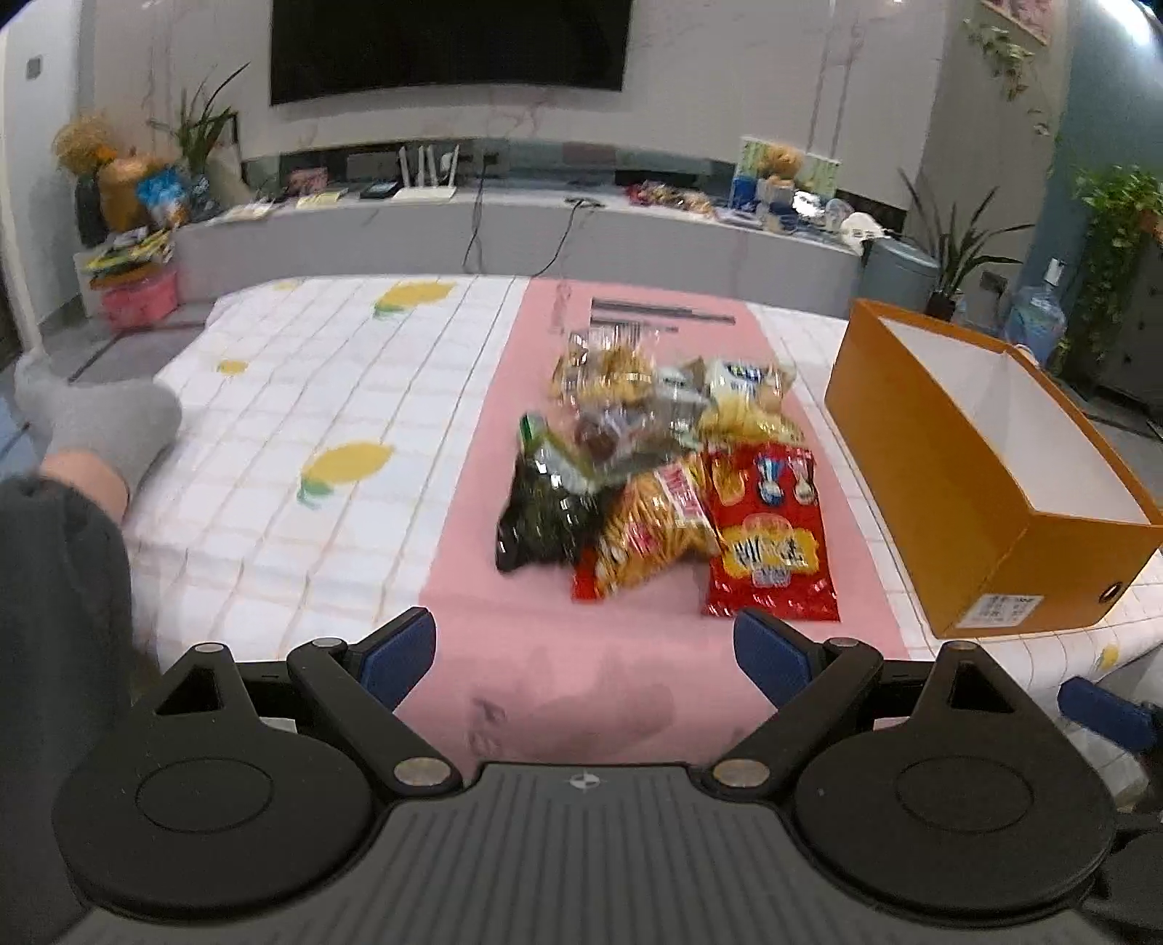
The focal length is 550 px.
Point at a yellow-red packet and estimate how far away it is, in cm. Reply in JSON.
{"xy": [653, 530], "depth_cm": 30.2}
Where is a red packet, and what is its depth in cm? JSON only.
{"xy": [770, 538], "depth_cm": 31.5}
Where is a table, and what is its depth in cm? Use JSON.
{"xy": [291, 408], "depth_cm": 42.4}
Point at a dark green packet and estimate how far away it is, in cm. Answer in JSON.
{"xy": [544, 516], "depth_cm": 31.6}
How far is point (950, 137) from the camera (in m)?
1.431
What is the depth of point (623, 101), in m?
1.468
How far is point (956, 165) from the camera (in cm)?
150.6
